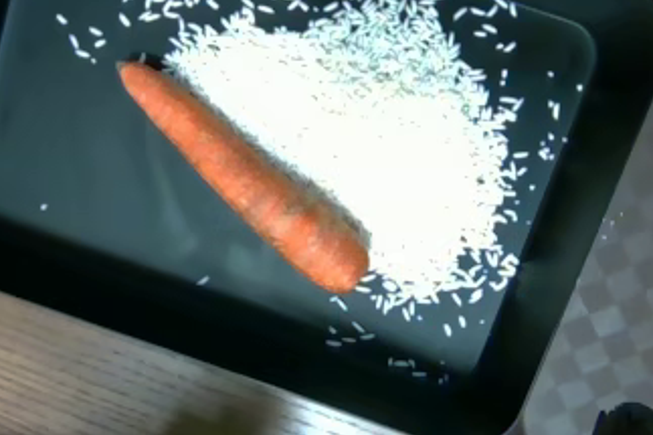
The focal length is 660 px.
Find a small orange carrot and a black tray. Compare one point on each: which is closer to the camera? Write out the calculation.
Small orange carrot: at (290, 217), depth ≈ 26.8 cm
Black tray: at (25, 136), depth ≈ 29.8 cm
Compare the depths: 26.8 < 29.8
Closer to the camera: small orange carrot
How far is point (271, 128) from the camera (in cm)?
28.6
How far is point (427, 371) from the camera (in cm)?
29.6
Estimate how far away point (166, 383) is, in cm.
30.9
